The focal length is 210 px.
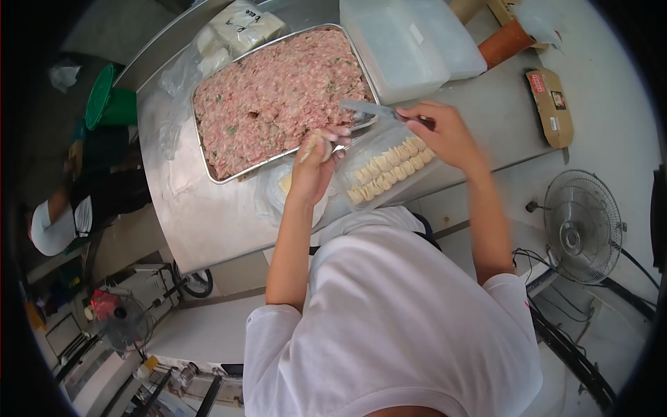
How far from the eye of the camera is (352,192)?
55.5 cm

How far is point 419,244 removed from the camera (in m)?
0.37

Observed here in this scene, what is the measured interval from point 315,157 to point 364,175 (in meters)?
0.24

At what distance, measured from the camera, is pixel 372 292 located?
28.5 centimetres

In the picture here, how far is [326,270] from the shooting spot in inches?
15.55

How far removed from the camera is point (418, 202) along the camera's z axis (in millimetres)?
1424

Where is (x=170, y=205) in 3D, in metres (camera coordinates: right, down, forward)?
(-0.597, -0.043, 0.569)

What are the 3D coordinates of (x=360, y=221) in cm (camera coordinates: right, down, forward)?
(4.3, 0.7, 49.8)

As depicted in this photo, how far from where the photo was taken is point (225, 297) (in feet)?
4.98

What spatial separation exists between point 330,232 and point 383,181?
0.19m

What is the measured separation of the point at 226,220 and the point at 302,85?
1.467 ft

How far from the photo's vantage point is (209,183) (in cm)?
56.2

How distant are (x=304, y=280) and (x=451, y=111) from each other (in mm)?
393

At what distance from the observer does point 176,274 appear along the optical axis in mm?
1515

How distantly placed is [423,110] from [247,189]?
501mm

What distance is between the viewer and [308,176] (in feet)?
1.08

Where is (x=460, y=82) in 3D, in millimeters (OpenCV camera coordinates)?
(364, -417, 483)

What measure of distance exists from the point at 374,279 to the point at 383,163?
0.33 meters
